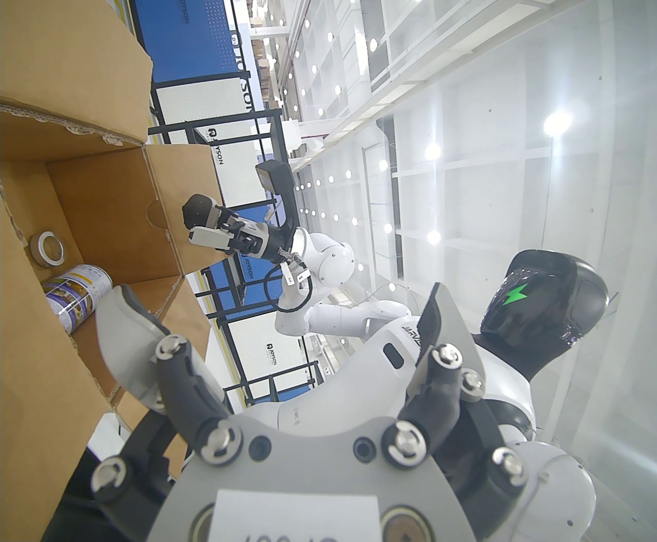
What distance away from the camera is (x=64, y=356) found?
153 mm

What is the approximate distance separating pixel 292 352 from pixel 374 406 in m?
3.53

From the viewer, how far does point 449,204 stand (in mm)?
3680

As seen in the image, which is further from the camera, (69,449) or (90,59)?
(90,59)

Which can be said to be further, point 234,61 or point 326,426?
point 234,61

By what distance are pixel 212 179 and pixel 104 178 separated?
175mm

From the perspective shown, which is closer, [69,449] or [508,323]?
[69,449]

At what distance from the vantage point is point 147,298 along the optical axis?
0.37 m

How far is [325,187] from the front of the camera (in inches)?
274.40

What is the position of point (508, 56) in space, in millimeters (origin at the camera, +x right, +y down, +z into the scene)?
(2074, -2339, 2367)

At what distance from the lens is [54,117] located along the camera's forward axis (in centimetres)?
17.6

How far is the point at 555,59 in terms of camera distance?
197.9cm

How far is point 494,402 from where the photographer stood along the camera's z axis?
357 millimetres

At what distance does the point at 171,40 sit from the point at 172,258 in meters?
3.24

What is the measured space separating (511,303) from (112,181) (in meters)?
0.76

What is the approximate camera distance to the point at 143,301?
1.210 feet

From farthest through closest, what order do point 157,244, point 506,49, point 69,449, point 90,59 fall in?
point 506,49 → point 157,244 → point 90,59 → point 69,449

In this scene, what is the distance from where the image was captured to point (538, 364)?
0.45 m

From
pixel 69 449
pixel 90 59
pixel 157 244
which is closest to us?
pixel 69 449

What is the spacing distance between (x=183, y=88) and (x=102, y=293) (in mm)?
3180

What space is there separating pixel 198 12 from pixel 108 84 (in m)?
3.34

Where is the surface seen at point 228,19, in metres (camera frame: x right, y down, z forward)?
(-0.884, -2.658, 2.356)

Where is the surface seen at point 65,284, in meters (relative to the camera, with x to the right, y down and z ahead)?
(-0.308, 0.011, 0.287)
